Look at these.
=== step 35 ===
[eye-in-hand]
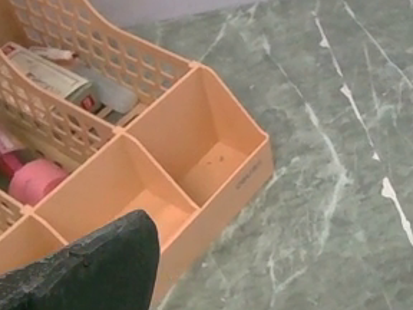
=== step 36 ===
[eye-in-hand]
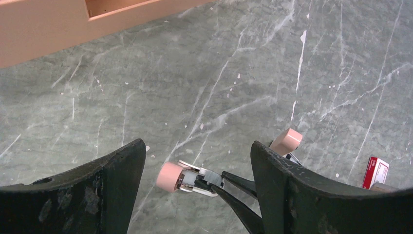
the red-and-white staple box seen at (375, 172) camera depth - 14.3 inches
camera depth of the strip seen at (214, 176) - 9.3 inches
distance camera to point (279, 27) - 11.9 inches
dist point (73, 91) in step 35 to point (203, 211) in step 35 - 7.2 inches
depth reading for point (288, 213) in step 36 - 3.2 inches
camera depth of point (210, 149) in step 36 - 10.0 inches
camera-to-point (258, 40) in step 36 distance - 11.3 inches
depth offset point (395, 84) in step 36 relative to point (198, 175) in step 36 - 7.4 inches
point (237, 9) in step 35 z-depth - 26.6 inches
